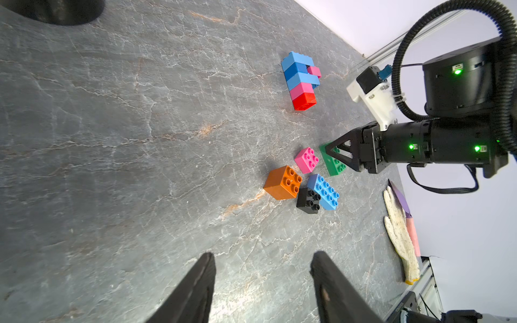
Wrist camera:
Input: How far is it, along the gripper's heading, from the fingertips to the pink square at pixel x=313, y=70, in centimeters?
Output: 34.7 centimeters.
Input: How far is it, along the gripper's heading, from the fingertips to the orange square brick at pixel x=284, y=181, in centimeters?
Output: 14.7 centimeters.
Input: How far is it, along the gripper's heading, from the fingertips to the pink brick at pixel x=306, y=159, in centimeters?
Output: 21.6 centimeters.
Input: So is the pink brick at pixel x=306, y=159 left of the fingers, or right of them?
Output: Right.
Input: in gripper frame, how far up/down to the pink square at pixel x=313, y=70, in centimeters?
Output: 7.3 centimeters up.
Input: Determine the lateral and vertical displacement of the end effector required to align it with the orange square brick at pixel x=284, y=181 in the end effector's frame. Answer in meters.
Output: 0.033 meters right / 0.049 meters down.
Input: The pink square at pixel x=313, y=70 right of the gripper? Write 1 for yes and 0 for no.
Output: 1
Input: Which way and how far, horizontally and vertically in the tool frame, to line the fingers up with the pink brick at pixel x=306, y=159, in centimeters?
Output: 7.8 centimeters right / 5.4 centimeters down.
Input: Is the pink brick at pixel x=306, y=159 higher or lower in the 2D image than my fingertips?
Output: Higher.
